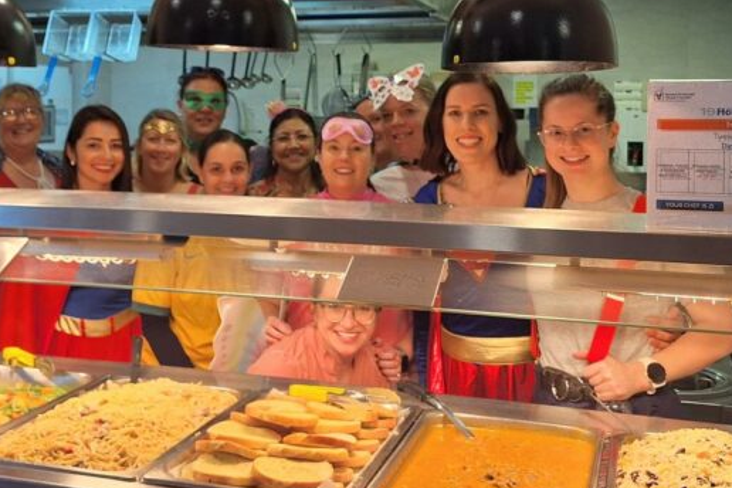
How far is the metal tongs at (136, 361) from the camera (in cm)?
223.8
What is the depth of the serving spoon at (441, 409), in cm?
200.8
